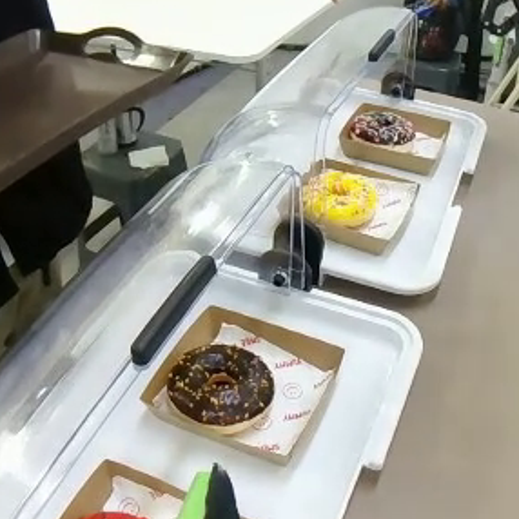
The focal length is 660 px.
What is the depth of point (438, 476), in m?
0.544
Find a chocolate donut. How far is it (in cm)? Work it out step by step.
Pixel: (218, 385)
Endpoints: (169, 372), (270, 399)
Apparent span = sqrt((270 - 169)^2 + (399 - 372)^2) = 105 px
True span ≈ 9.1 cm
Distance = focal length * true span / apparent span = 660 * 9.1 / 105 = 57.2 cm
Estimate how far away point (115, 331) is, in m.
0.377
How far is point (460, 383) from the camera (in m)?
0.625
